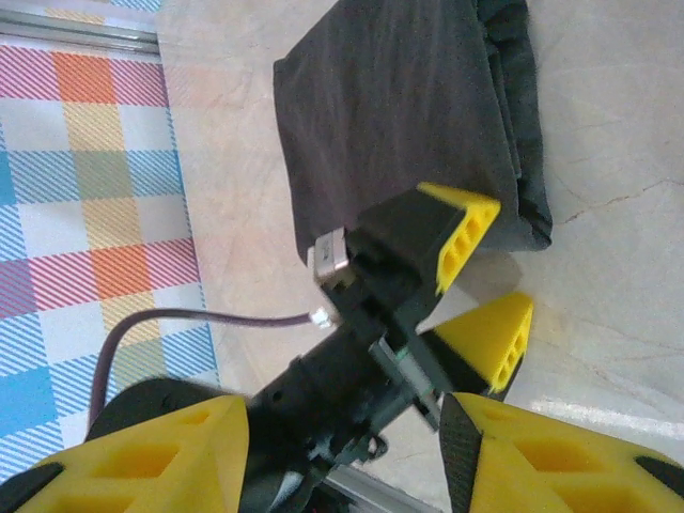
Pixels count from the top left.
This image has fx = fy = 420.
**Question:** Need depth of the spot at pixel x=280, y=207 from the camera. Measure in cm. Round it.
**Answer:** 49 cm

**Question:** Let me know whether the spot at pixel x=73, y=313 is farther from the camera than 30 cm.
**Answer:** yes

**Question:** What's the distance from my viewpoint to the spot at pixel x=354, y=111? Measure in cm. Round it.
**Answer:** 33 cm

